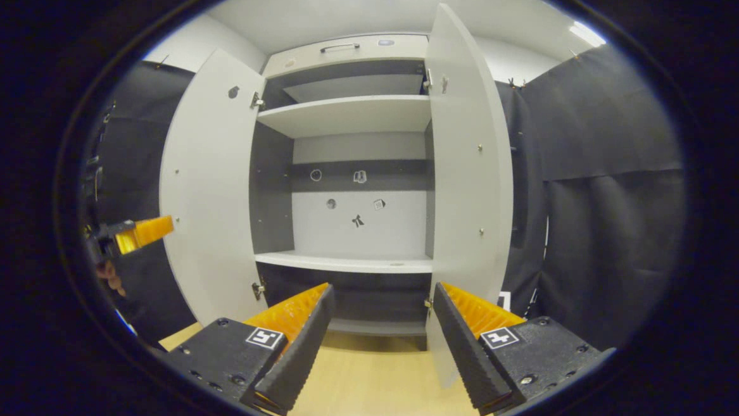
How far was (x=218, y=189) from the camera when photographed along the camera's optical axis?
388 millimetres

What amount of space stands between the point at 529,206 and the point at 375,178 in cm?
79.5

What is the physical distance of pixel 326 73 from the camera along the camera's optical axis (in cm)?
49.7

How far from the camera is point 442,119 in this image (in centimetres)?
35.1

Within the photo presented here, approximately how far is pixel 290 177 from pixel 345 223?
0.962 feet

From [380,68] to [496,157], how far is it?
1.731 feet

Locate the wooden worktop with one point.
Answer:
(380, 387)

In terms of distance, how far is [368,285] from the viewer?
703 mm

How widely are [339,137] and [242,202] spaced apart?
1.486ft

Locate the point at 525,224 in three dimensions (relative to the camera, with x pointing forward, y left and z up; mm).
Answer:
(844, -795, -77)

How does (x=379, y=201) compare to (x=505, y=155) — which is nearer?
(x=505, y=155)

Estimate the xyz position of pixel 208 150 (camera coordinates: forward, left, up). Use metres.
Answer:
(0.340, 0.356, 0.154)

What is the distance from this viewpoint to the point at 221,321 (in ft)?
0.224

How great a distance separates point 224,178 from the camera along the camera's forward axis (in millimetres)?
407

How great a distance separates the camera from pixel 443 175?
369 millimetres

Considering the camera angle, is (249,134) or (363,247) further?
(363,247)

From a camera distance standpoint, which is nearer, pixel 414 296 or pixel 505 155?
pixel 505 155

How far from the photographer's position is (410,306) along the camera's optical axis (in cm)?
63.0
